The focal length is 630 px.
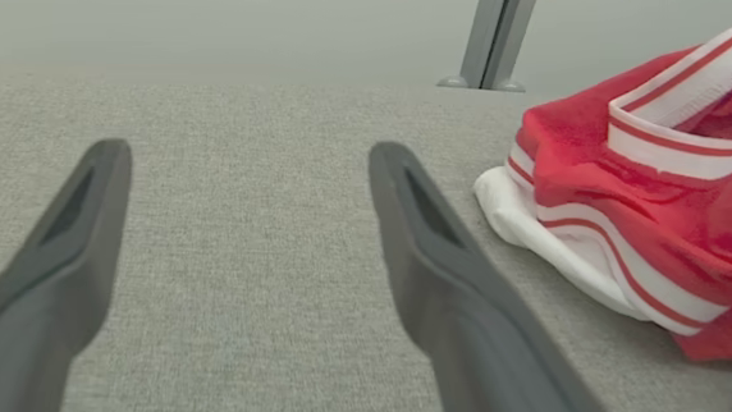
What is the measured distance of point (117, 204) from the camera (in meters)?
0.089

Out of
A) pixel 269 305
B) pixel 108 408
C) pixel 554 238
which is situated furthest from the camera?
pixel 554 238

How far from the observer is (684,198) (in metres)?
0.275

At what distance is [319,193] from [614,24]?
1.961 feet

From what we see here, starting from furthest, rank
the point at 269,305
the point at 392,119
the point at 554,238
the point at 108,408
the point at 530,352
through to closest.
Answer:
the point at 392,119, the point at 554,238, the point at 269,305, the point at 108,408, the point at 530,352

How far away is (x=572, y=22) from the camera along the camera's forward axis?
2.538 feet

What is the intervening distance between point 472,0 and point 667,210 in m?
0.524

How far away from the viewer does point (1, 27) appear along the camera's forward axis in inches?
27.02

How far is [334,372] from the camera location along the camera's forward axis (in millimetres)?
241

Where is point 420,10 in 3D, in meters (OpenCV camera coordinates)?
(0.065, -0.230, 0.737)

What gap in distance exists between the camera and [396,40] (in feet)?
2.482

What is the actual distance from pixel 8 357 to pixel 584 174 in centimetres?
25.8

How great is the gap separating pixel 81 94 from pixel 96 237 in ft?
1.150

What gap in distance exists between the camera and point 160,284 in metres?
0.258

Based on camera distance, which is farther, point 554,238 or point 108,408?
point 554,238

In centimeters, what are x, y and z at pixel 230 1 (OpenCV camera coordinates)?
(-15.7, -23.9, 70.2)

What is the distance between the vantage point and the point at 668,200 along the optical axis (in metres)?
0.280

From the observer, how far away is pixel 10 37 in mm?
696

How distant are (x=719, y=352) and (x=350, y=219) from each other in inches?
6.15

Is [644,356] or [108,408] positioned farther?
[644,356]

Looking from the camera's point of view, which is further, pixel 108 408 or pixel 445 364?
pixel 108 408

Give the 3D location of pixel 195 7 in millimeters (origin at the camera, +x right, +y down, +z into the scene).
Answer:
(-200, -234, 700)

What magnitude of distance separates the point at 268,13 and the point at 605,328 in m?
0.556
